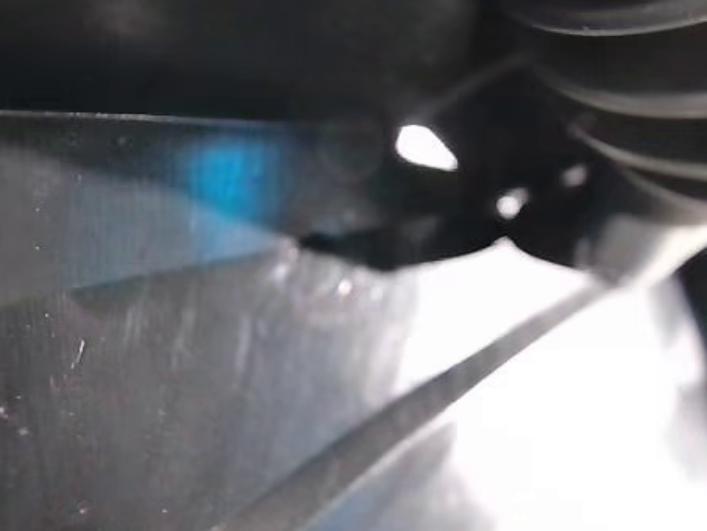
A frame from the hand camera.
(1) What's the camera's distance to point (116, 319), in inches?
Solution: 3.4 in
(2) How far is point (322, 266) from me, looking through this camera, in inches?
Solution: 4.5 in
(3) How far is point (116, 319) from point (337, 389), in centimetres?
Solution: 5.1 cm
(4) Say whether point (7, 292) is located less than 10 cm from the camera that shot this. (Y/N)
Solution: Y
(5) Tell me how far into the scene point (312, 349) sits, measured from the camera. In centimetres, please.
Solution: 11.0 cm
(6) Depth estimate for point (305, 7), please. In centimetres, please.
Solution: 8.0 cm
